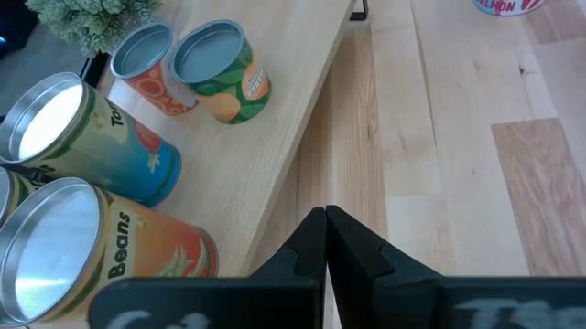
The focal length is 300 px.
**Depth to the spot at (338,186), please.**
0.26 meters

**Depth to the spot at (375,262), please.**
0.06 meters

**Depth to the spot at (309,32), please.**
0.28 meters

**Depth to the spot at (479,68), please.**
0.26 meters

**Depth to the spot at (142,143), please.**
0.22 meters

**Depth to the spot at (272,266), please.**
0.06 meters

